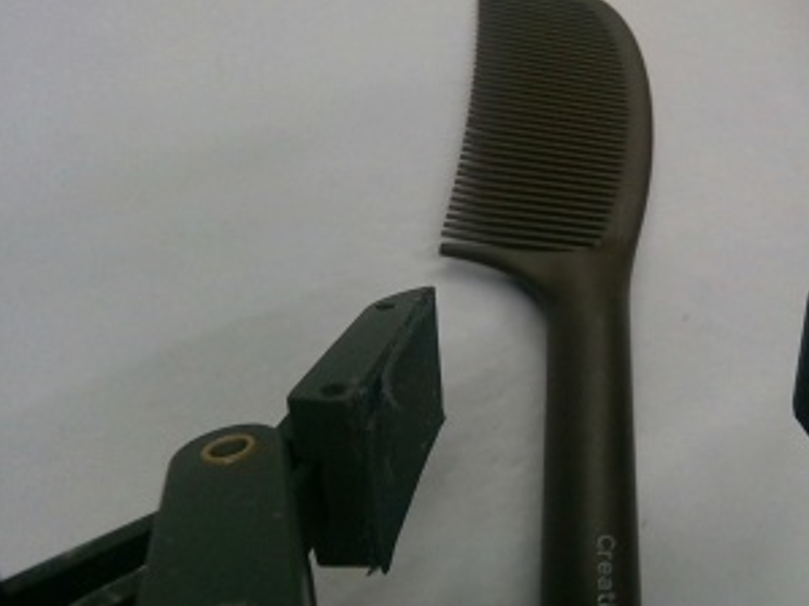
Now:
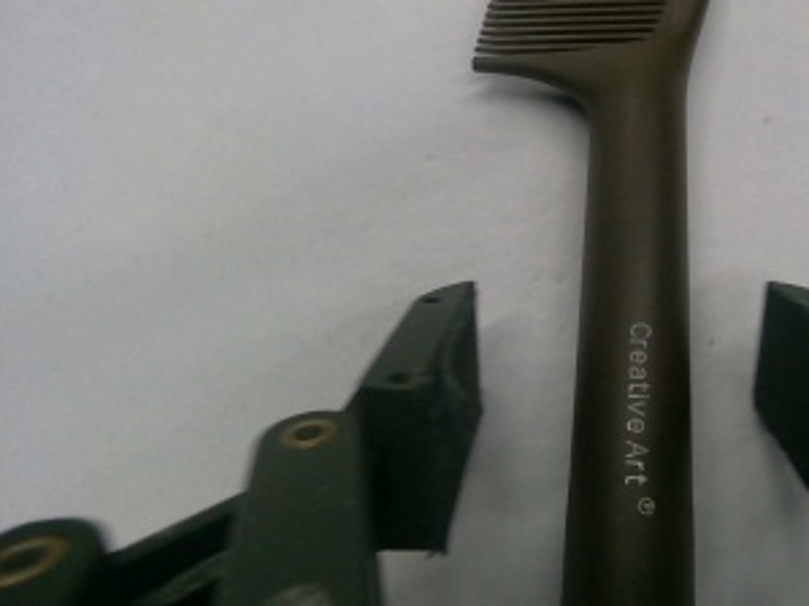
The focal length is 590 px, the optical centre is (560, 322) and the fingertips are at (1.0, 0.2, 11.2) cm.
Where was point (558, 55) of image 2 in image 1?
[521, 251]
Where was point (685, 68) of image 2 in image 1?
[629, 272]
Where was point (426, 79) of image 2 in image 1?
[389, 252]
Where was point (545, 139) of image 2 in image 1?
[504, 320]
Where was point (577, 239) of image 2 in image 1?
[535, 424]
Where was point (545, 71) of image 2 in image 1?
[506, 264]
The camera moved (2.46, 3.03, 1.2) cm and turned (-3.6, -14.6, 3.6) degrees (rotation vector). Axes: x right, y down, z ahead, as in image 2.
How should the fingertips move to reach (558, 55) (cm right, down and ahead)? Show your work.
Same point in image 1: (521, 251)
Lens distortion: small
With the camera's turn undone = (521, 251) rotated by (3.6, 14.6, -3.6) degrees = (667, 209)
Disparity in y = 209 − 55 = 154 px
Pixels from centre = 209 − 322 = -113 px
Depth = (focal length × move down − pixels from centre × move ahead) / disparity = (590 × 3.03 − (-113) × 1.2) / 154 = (1787.7 − (-135.6)) / 154 = 1923.3 / 154 = 12.5 cm
Right of the camera = (x − centre x) × depth / focal length = (558 − 560) × 12.5 / 590 = 0.0 cm
Down from the camera = (y − centre y) × depth / focal length = (55 − 322) × 12.5 / 590 = -5.7 cm
Offset = (right, down, depth) − fingertips = (0.0, -5.7, 12.5) − (1.0, 0.2, 11.2) = (-1.0, -5.9, 1.3) cm
Between the fingers? no
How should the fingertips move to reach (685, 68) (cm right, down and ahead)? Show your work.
Same point in image 1: (629, 272)
Lens distortion: small
With the camera's turn undone = (629, 272) rotated by (3.6, 14.6, -3.6) degrees = (786, 220)
Disparity in y = 220 − 68 = 152 px
Pixels from centre = 220 − 322 = -102 px
Depth = (focal length × move down − pixels from centre × move ahead) / disparity = (590 × 3.03 − (-102) × 1.2) / 152 = (1787.7 − (-122.4)) / 152 = 1910.1 / 152 = 12.6 cm
Right of the camera = (x − centre x) × depth / focal length = (685 − 560) × 12.6 / 590 = 2.7 cm
Down from the camera = (y − centre y) × depth / focal length = (68 − 322) × 12.6 / 590 = -5.4 cm
Offset = (right, down, depth) − fingertips = (2.7, -5.4, 12.6) − (1.0, 0.2, 11.2) = (1.7, -5.6, 1.4) cm
Between the fingers? no
